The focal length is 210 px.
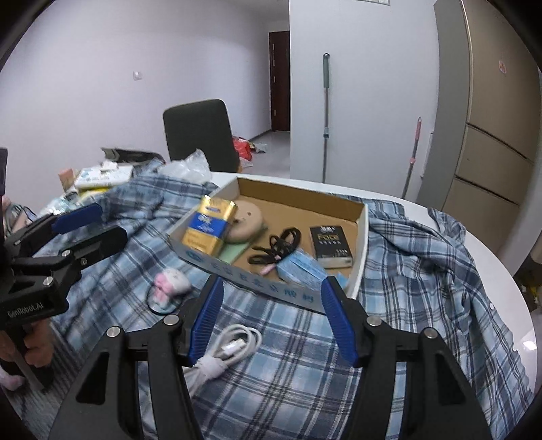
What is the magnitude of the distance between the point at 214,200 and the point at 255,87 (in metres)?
3.598

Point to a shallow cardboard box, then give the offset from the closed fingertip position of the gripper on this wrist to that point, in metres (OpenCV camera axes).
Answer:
(358,267), offset (0.099, 0.010, 0.086)

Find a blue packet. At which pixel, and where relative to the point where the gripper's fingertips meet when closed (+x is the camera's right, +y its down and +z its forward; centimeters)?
(300,267), offset (3.3, 1.0, 10.1)

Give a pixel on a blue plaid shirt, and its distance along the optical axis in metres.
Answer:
(413, 270), 0.241 metres

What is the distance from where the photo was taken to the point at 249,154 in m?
2.521

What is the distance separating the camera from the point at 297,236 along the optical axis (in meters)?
0.265

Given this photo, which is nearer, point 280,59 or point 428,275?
point 428,275

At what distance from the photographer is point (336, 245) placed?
0.264 metres

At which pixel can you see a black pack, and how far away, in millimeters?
(330, 242), 269 millimeters

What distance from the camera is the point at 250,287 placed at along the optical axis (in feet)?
0.780

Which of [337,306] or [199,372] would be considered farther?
[199,372]

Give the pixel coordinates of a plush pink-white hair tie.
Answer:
(169, 284)

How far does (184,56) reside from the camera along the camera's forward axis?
1.521 metres

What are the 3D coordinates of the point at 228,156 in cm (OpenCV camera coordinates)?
(-24.2, -41.2, 116.5)

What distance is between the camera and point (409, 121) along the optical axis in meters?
0.950

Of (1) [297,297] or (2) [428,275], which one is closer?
(1) [297,297]

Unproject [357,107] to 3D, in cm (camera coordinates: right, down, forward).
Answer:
(54.0, -72.9, 105.2)

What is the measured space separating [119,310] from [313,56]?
1461 millimetres

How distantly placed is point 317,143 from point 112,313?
1387mm

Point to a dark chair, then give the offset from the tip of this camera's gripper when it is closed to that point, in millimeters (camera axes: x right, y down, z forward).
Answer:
(198, 130), offset (-377, -541, 843)

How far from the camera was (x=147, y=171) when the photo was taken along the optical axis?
1.507ft

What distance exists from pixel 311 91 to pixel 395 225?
1.184m

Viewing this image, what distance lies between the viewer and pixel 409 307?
0.659 feet
